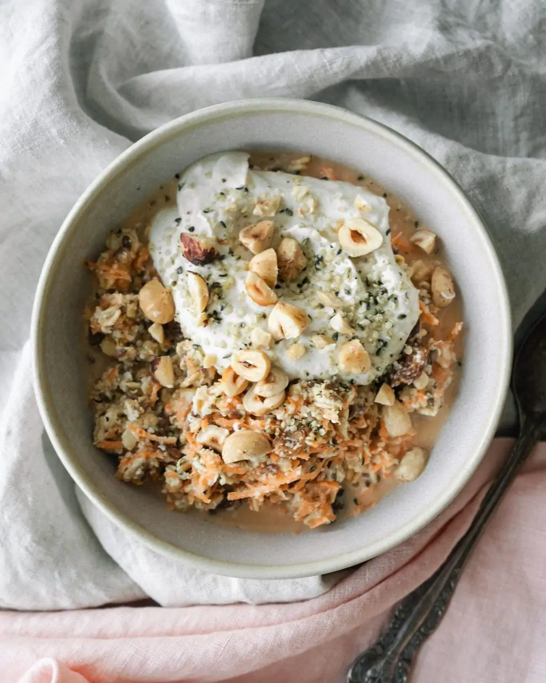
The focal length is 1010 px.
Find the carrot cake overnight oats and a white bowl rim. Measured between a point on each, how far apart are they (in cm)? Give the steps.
Carrot cake overnight oats: pixel (272, 340), depth ≈ 32.2 cm
White bowl rim: pixel (48, 282), depth ≈ 32.8 cm
Difference across the image ≈ 7.5 cm
Depth difference = 32.8 − 32.2 = 0.6 cm
Total distance = √(difference across the image² + depth difference²) = √(7.5² + 0.6²) = 7.5 cm
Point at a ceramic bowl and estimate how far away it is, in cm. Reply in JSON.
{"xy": [336, 147], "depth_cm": 33.9}
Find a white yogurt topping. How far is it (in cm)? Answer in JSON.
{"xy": [326, 268], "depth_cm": 32.8}
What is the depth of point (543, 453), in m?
0.40
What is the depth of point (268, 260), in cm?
31.8
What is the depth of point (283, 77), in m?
0.36
